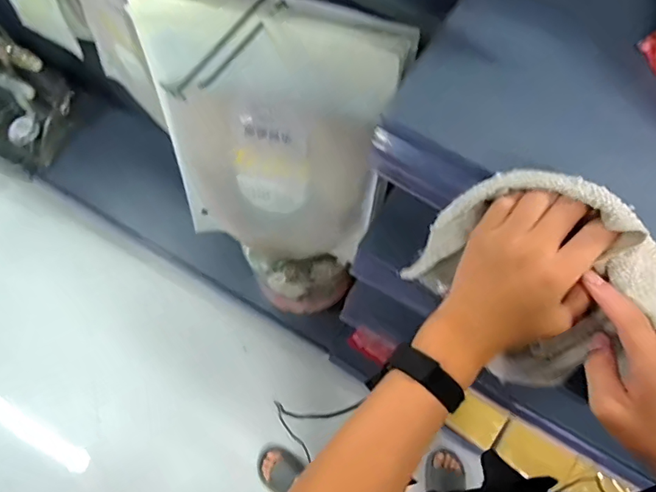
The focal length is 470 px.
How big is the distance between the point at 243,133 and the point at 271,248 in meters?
0.322

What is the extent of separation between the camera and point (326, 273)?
3.851 ft

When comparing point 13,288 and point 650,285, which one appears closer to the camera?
point 650,285

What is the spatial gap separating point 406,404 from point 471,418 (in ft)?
3.351

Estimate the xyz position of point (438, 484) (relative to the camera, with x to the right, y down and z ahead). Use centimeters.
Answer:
(33.0, 71.8, 134.9)

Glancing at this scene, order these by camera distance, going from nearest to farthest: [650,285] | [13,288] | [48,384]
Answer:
1. [650,285]
2. [48,384]
3. [13,288]

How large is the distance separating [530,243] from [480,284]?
0.045 metres

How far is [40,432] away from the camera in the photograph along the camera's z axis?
4.947ft

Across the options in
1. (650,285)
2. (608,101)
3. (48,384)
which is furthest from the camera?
(48,384)

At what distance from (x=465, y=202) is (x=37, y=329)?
1961 mm

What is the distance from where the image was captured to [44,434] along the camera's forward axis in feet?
4.925

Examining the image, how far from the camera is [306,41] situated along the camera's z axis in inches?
27.08

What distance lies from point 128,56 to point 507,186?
93.7 centimetres

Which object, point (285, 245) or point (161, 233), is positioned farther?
point (161, 233)

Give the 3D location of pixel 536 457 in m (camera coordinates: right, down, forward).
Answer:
(0.556, 0.568, 1.216)

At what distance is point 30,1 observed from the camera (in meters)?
1.142

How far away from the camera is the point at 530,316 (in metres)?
0.358

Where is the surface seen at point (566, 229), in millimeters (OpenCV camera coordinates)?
(169, -9, 344)

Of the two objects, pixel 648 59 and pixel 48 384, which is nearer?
pixel 648 59

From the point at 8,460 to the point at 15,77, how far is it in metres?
1.199

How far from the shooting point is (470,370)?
37.2cm

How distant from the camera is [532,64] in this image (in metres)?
0.454

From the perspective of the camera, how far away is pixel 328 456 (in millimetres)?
348
